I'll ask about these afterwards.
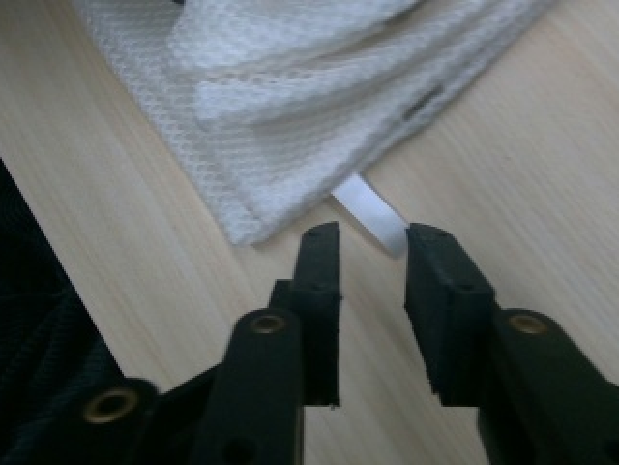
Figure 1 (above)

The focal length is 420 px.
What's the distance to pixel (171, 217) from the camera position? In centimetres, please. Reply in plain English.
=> Pixel (171, 217) sits 15.6 centimetres from the camera.
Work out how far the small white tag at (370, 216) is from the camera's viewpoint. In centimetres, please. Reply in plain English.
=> The range from the camera to the small white tag at (370, 216) is 13.9 centimetres.
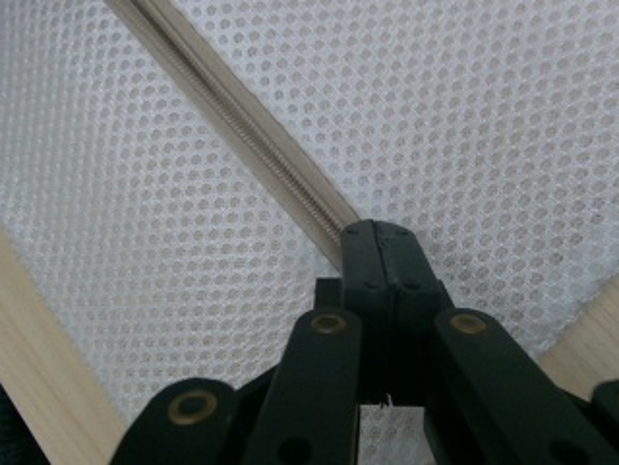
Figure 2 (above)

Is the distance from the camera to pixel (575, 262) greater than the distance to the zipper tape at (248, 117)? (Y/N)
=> N
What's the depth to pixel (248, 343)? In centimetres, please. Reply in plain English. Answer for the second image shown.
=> The camera sees pixel (248, 343) at a depth of 11.8 centimetres.
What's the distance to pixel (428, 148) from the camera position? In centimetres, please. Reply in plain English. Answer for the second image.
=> The camera sees pixel (428, 148) at a depth of 11.0 centimetres.
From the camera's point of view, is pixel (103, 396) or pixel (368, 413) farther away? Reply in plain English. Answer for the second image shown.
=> Of pixel (368, 413) and pixel (103, 396), the one sitting further away is pixel (103, 396).
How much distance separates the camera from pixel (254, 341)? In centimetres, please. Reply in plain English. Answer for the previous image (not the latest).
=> The range from the camera to pixel (254, 341) is 6.6 centimetres.
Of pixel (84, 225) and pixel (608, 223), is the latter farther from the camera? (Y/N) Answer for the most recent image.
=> N
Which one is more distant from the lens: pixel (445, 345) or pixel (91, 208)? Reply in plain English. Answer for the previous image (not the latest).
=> From the camera's viewpoint, the farther of pixel (445, 345) and pixel (91, 208) is pixel (91, 208).
